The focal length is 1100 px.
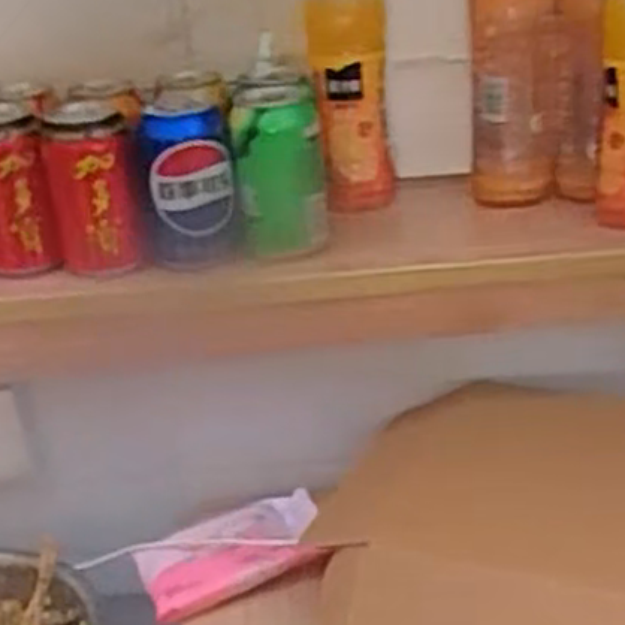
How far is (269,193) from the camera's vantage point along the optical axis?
805 mm

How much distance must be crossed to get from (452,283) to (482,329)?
5.1cm

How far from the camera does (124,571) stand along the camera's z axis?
933mm

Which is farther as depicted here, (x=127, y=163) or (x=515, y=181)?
(x=515, y=181)

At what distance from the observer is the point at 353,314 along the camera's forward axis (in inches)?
31.53

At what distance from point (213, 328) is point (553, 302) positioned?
0.251 m

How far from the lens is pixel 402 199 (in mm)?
926

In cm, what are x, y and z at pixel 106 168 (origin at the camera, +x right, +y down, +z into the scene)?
(-14.0, -9.8, 77.0)

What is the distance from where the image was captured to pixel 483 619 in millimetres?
632

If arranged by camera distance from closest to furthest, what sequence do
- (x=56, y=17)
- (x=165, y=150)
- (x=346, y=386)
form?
(x=165, y=150) < (x=346, y=386) < (x=56, y=17)

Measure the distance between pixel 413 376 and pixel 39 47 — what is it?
44.0cm

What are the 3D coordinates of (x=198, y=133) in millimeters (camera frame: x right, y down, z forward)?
(-77, -121, 768)

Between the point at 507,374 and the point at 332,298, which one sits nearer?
the point at 332,298

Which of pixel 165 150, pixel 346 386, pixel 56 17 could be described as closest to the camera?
pixel 165 150

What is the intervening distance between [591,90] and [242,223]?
28.8 cm

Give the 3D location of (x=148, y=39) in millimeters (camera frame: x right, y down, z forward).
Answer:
(-137, -229, 955)

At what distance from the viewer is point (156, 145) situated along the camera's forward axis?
76.6 cm

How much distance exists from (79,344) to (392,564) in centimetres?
29.3

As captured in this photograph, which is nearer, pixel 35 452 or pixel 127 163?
pixel 127 163

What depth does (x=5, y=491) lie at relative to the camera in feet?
3.011

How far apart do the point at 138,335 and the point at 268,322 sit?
0.095 m

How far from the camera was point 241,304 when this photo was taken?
0.794 metres

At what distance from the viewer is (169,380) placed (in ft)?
2.752
